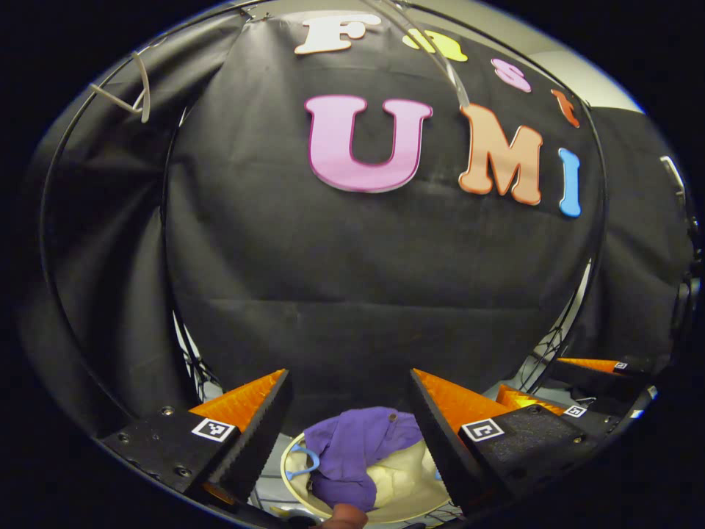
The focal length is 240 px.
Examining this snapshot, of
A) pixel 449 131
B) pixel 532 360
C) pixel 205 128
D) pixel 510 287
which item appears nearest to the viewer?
pixel 205 128

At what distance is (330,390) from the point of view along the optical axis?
632 mm

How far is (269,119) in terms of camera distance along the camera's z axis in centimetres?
42.4

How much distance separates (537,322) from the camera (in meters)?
0.60

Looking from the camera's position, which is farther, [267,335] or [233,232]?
[267,335]

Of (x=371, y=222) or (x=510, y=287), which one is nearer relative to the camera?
(x=371, y=222)

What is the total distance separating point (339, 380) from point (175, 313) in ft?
1.68

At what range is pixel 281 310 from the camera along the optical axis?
53.3 cm

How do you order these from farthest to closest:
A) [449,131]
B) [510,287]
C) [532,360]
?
1. [532,360]
2. [510,287]
3. [449,131]

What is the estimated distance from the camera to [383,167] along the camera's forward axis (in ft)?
1.61

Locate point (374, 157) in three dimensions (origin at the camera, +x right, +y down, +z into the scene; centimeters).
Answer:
(5.2, -27.8, 48.6)

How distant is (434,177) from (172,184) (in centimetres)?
62.7

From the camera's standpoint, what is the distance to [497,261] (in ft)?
1.87

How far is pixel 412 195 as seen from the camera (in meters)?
0.51

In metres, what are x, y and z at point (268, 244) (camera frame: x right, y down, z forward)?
(-0.185, -0.051, 0.492)

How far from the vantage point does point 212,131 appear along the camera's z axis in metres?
0.39

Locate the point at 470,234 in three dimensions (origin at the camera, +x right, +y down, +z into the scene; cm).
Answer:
(30.4, -8.8, 54.6)

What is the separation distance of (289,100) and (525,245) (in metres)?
0.79

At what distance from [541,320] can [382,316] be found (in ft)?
1.93

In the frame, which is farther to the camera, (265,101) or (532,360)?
(532,360)

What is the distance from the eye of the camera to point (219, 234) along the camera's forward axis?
0.46 metres

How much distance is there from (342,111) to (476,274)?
585 millimetres

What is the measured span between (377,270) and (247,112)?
21.57 inches
